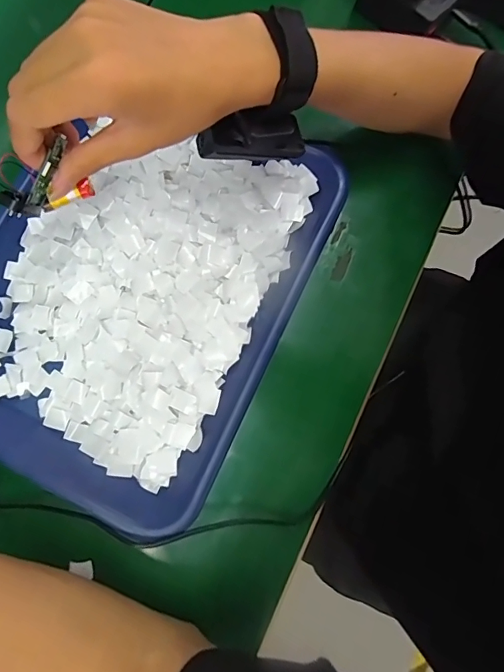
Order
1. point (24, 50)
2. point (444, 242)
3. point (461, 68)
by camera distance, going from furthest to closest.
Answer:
point (444, 242), point (24, 50), point (461, 68)

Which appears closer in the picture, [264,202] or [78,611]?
[78,611]

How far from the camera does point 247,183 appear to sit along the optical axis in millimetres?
382

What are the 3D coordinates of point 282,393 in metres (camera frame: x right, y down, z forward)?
(0.024, 0.045, 0.394)

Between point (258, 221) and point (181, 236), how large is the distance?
68 mm

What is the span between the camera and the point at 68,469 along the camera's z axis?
1.132 ft

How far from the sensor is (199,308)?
36.7 cm

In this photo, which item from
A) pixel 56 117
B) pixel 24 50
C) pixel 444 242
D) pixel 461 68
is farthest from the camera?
pixel 444 242

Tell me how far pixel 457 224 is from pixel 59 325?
378 millimetres

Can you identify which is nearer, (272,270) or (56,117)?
(56,117)

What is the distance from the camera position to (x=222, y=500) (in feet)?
1.205

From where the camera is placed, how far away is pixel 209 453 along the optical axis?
35.4 centimetres

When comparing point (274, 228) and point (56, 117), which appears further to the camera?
point (274, 228)

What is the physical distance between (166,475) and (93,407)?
0.079 metres

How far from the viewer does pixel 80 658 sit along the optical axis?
296 mm

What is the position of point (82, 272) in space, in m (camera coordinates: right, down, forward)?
(-0.144, -0.054, 0.362)

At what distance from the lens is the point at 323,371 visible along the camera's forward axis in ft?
1.296

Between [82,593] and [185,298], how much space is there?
0.217 metres

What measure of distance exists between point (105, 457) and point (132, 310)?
0.384 feet

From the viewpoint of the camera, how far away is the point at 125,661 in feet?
0.983

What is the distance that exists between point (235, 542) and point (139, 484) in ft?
0.290

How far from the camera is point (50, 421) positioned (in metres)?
0.360

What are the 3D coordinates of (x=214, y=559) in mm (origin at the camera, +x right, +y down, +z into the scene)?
(-32, 170, 376)
